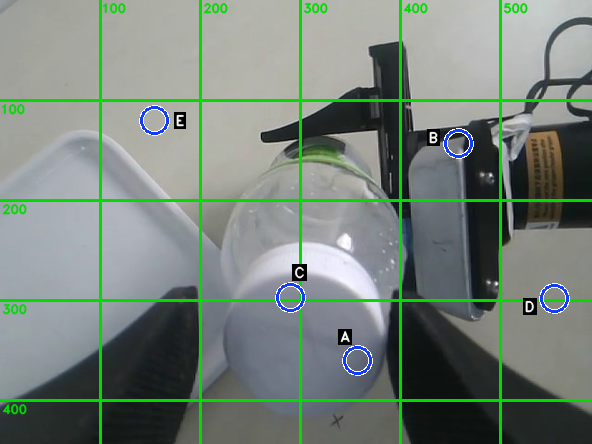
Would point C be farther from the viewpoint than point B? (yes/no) No
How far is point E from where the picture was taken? 13.2 in, roughly.
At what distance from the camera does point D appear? About 13.3 in from the camera.
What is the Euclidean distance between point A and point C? About 0.8 in, straight-line.
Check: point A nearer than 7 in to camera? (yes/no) Yes
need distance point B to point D approx 8.8 in
